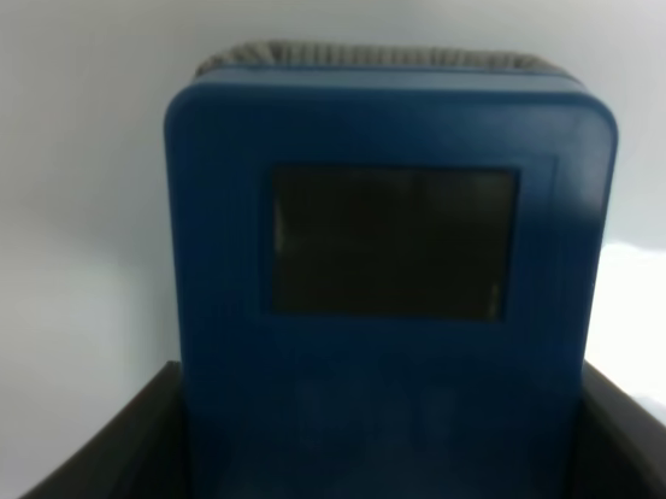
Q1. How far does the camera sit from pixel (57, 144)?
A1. about 146mm

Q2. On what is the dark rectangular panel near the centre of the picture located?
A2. On the blue, box-shaped object

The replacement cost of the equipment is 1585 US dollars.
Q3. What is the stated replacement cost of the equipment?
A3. The stated replacement cost of the equipment is 1585 US dollars.

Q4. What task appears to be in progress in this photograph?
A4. A gripper appears to be holding a blue, box-shaped object in front of a pale surface.

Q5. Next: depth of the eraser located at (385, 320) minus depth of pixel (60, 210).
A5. about -46mm

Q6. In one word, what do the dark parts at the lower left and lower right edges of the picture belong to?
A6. Gripper

